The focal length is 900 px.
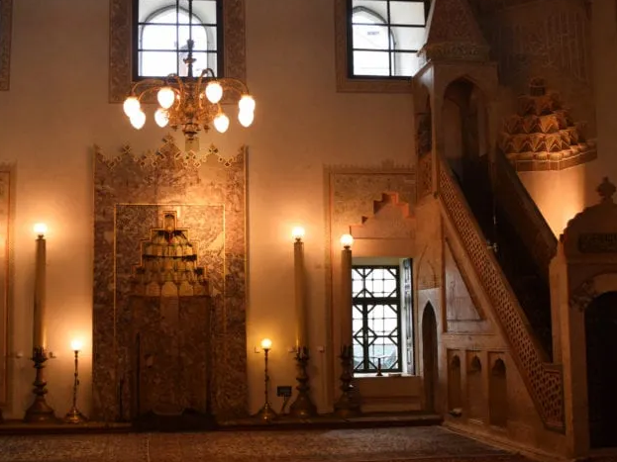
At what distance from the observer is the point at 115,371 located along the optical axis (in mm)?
9739

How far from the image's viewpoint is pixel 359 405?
991 centimetres

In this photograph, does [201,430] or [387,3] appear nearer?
[201,430]

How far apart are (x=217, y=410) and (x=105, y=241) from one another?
2.24 m

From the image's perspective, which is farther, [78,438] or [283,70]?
[283,70]

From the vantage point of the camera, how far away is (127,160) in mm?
10013

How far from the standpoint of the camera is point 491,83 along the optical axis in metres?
9.95

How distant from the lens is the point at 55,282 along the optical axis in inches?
385

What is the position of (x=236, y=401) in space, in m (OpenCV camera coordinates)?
(-0.80, 1.88, 9.87)

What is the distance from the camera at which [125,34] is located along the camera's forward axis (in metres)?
10.2

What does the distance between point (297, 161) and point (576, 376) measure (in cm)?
461

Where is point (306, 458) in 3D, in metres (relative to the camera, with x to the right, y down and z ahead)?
(-0.02, 1.83, 7.21)

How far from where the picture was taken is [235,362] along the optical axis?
32.6 ft

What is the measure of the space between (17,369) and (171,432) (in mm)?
1934

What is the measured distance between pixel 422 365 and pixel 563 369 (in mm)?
3279

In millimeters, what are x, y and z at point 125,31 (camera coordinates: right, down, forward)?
(-2112, -2305, 10233)

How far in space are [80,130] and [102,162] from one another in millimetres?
461

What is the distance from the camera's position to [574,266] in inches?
265

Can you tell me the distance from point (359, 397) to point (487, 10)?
4901 millimetres

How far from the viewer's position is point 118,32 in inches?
402

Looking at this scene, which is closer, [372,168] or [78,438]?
[78,438]
